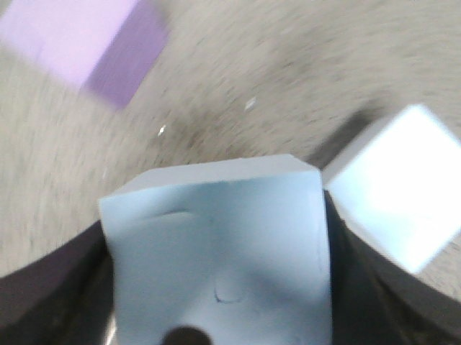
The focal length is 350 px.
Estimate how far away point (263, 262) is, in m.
0.09
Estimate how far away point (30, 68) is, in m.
0.25
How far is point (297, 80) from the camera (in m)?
0.24
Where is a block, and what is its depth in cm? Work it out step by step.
Position in the image: (218, 244)
Opposite edges: (114, 268), (327, 247)
Apparent size = sqrt((327 - 114)**2 + (268 - 247)**2) = 214 px
True size ~ 5.4 cm
Distance from the camera = focal length * true size / apparent size = 350 * 5.4 / 214 = 8.8 cm
